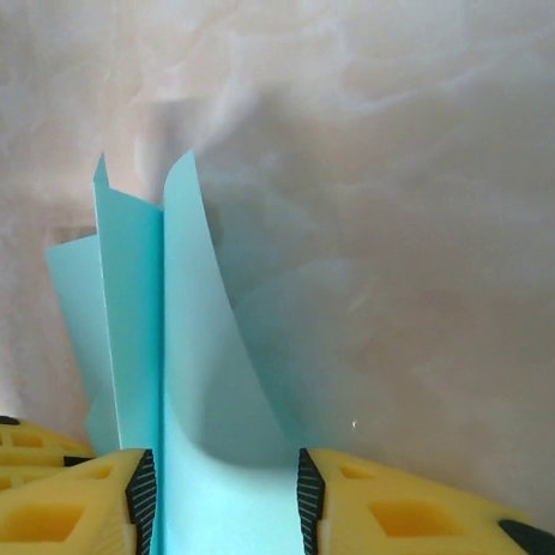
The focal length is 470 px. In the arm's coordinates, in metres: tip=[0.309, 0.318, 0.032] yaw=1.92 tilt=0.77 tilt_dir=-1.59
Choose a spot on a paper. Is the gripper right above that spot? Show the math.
Paper: at (225, 454)
Going straight down, the gripper lands at: (286, 433)
Error right in the image ≈ -0.017 m
Error up in the image ≈ -0.011 m
Image right, in the arm's axes = (cos(yaw), sin(yaw)) = (cos(1.92), sin(1.92)) = (-0.342, 0.940)
Image up, in the arm's axes = (-sin(yaw), cos(yaw)) = (-0.940, -0.342)
Move = error right × image right + error up × image up = -0.017 × (-0.342, 0.940) + (-0.011) × (-0.940, -0.342) = (0.016, -0.012) m
Target = tip + move = (0.309, 0.318) + (0.016, -0.012) = (0.325, 0.306) m
Distance to move = √(0.016² + (-0.012)²) = 0.02000 m
Lined up (within 0.02 m)? 0.02000 ≥ 0.02, so no
